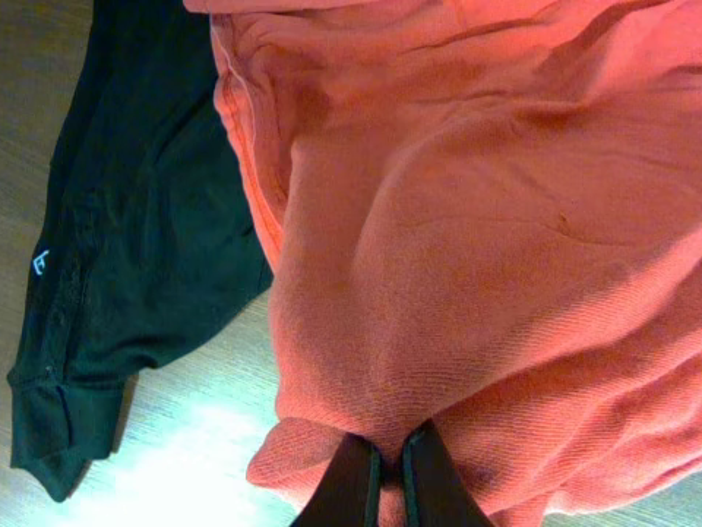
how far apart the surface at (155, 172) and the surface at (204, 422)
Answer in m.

0.189 meters

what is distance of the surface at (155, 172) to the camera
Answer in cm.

35.3 centimeters

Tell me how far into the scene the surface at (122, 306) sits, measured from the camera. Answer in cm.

37.2 centimeters

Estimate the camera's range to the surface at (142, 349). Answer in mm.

378 millimeters

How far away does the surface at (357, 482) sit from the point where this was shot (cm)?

6.5 centimeters

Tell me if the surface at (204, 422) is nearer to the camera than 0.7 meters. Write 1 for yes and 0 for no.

1

